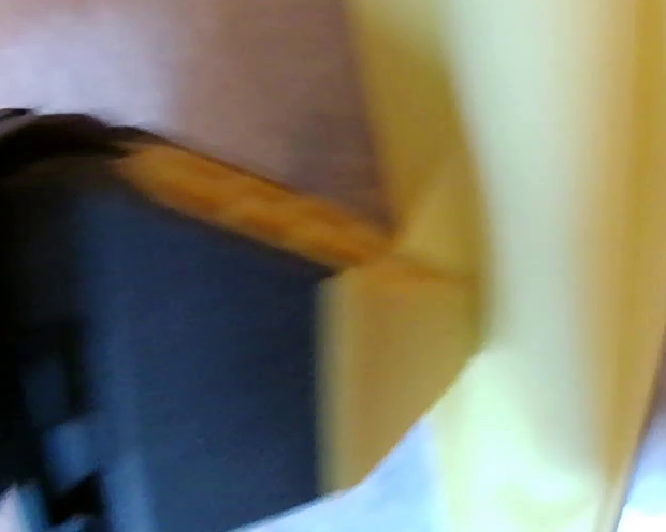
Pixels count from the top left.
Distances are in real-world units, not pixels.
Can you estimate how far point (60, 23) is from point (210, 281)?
0.188 metres.
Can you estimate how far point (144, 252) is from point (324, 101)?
0.070 metres.
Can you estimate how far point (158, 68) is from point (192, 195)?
0.108 metres.
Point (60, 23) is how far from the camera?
0.235 metres.
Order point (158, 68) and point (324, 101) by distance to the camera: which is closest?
Point (324, 101).
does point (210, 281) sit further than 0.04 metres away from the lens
Yes.
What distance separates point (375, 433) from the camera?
0.106 metres.
